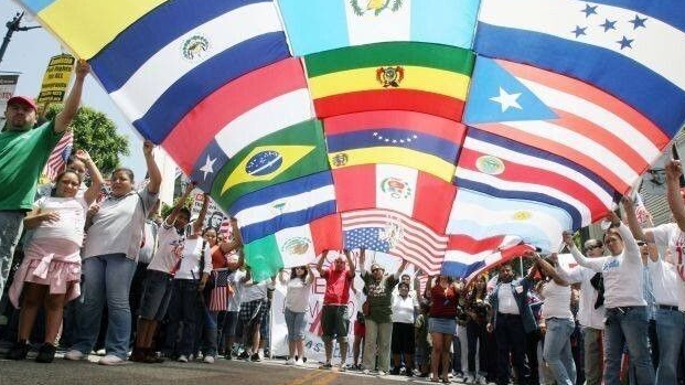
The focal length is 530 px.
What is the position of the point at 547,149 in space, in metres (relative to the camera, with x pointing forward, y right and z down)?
(7.07, 2.72, -0.57)

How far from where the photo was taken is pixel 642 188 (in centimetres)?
2303

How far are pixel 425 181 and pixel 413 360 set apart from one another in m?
4.09

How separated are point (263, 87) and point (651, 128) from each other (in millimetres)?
4525

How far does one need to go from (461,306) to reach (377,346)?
228cm

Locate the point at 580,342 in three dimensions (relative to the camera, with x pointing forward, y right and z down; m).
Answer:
(9.53, 4.27, 2.69)

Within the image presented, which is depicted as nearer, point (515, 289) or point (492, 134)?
point (492, 134)

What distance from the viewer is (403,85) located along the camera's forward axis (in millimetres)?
7068

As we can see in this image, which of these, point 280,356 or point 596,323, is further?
point 280,356

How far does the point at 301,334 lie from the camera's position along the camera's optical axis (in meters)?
10.5

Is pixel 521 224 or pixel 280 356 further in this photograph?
pixel 280 356

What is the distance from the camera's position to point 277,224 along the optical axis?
917 cm

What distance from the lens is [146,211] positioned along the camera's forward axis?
513 centimetres

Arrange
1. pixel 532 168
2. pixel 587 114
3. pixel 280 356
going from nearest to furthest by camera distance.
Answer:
pixel 587 114, pixel 532 168, pixel 280 356

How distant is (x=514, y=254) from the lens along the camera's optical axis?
8965mm

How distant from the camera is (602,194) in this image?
7257 mm

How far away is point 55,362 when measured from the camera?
167 inches

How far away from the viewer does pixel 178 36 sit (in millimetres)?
5527

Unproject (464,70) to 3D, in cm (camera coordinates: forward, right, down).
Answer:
(640, 147, -147)

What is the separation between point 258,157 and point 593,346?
4.95m

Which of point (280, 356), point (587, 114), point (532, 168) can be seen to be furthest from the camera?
point (280, 356)

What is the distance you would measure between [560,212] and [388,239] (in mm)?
3519

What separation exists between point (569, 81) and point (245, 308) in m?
8.08
